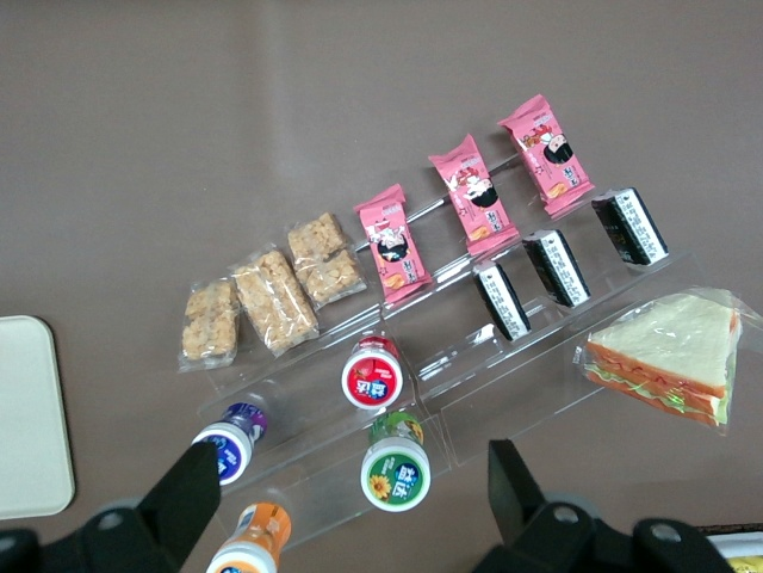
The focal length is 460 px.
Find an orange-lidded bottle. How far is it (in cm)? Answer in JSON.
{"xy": [248, 552], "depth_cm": 37.1}
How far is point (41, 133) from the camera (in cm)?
57.9
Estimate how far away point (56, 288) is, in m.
0.592
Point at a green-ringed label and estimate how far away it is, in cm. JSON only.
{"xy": [396, 470], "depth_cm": 35.9}
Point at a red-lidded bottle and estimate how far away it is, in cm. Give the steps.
Position in the image: (371, 373)
Endpoints: (342, 373), (402, 373)
Span in the image = 402 - 342 = 60 px
True span ≈ 5.4 cm
Depth = focal length · true span / span in the image = 460 · 5.4 / 60 = 41.4 cm
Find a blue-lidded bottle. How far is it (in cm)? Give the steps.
Position in the image: (227, 448)
Endpoints: (218, 420), (250, 458)
Span in the image = √((250 - 218)² + (458 - 420)²) = 50 px
True span ≈ 4.8 cm
Depth = focal length · true span / span in the image = 460 · 4.8 / 50 = 44.2 cm
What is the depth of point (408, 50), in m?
0.560
